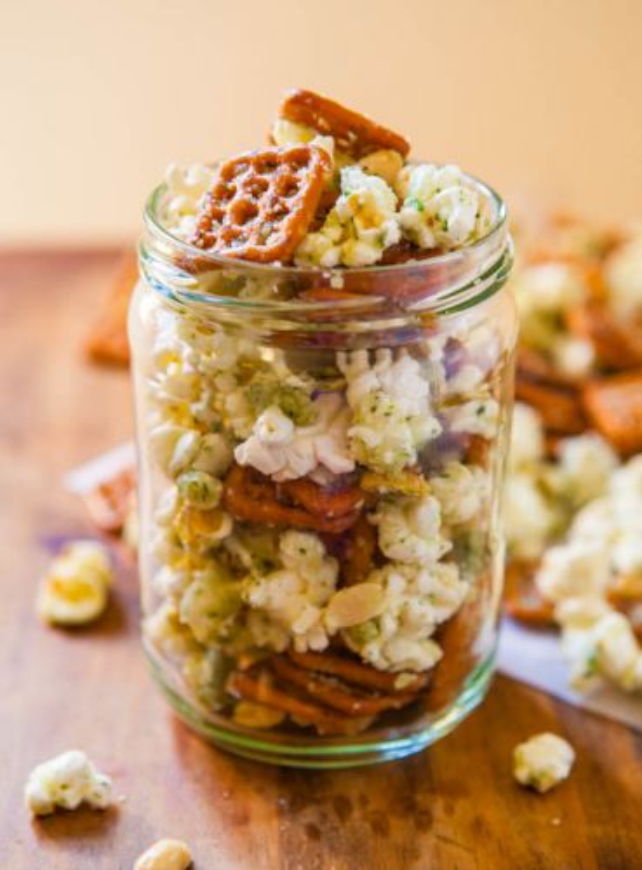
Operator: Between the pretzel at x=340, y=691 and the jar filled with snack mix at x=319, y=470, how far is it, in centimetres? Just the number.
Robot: 5.8
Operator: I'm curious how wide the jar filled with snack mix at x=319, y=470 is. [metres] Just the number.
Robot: 0.081
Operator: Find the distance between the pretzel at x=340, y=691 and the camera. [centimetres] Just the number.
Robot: 45.2
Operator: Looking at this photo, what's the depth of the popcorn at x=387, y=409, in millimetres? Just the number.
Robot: 420
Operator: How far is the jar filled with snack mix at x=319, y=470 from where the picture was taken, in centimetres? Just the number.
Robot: 42.6
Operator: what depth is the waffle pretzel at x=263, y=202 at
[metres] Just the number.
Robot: 0.422
